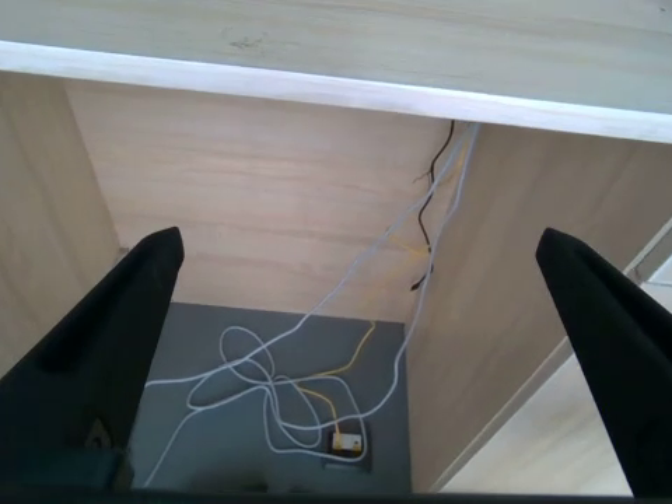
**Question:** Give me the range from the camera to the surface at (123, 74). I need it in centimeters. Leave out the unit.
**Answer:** 23.7

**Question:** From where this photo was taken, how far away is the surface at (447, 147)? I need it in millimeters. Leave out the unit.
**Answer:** 858

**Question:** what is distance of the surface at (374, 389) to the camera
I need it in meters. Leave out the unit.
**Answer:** 1.170

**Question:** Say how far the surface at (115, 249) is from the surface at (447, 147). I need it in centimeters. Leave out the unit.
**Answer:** 74.9

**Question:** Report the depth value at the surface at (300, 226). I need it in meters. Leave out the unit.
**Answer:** 1.043

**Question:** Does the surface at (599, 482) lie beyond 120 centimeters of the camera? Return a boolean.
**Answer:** false

